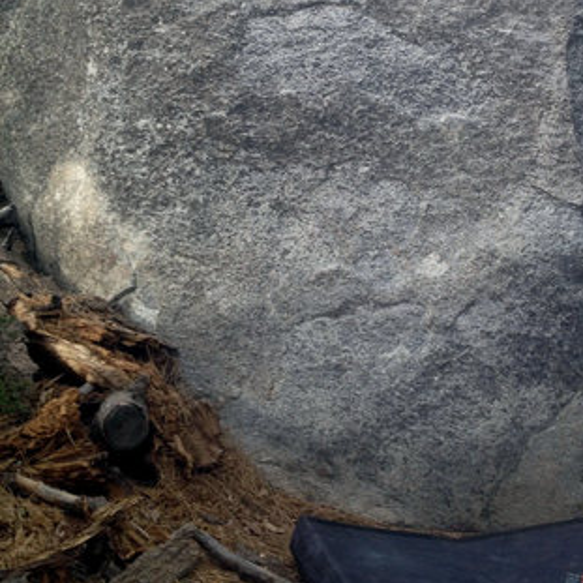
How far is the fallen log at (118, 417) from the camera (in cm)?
316.8
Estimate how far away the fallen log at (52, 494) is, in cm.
293.2
